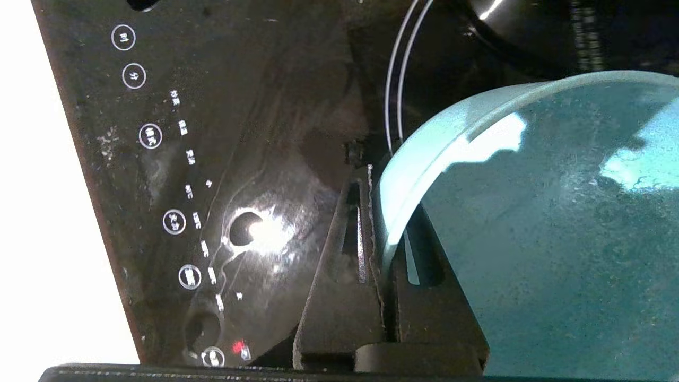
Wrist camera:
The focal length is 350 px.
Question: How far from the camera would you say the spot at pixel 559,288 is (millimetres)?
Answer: Estimated at 170 millimetres.

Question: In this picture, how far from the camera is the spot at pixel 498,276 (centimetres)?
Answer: It's 17.1 centimetres away.

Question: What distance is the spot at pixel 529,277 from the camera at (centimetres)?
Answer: I'd estimate 17.2 centimetres.

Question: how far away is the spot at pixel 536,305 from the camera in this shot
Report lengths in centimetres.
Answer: I'd say 17.1 centimetres.

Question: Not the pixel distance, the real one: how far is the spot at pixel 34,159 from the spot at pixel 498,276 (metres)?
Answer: Approximately 0.280 metres.

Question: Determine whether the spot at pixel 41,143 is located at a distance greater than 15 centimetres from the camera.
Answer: yes

